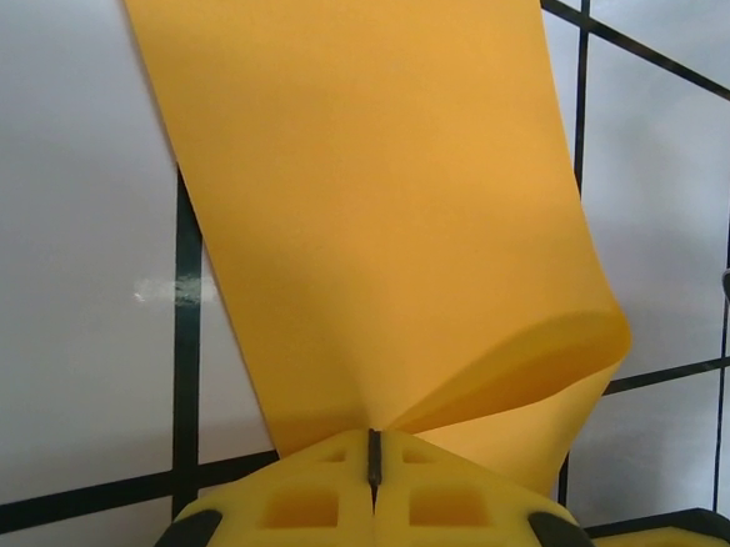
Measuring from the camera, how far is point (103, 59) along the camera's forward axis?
0.226 feet

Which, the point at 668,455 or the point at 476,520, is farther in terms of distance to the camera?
the point at 668,455

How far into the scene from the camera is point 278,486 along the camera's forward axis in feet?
0.234

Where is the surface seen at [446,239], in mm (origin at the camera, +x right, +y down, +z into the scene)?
(17, -7, 105)

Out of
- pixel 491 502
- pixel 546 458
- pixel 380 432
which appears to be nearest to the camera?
pixel 491 502

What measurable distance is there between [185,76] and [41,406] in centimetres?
5.1

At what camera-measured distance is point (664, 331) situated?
0.528ft

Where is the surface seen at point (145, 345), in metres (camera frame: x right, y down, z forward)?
(-0.033, 0.011, 0.074)

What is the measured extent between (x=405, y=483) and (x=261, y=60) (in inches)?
2.76

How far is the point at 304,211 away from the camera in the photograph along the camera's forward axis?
0.285 feet

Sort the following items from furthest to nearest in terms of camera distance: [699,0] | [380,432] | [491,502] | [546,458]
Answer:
[699,0], [546,458], [380,432], [491,502]

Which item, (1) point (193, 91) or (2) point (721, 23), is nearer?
(1) point (193, 91)

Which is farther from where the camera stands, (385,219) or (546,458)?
(546,458)

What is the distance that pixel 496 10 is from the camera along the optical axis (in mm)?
111

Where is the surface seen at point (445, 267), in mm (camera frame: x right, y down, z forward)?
(17, -1, 105)

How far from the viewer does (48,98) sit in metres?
0.066

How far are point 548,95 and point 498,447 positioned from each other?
0.284 feet

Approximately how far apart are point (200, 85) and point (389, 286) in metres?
0.049

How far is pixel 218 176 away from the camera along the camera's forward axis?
0.256ft

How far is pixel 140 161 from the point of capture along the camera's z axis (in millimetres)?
72

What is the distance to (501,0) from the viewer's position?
0.366ft

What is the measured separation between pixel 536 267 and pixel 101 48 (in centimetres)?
10.0

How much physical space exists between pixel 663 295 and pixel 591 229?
0.046m
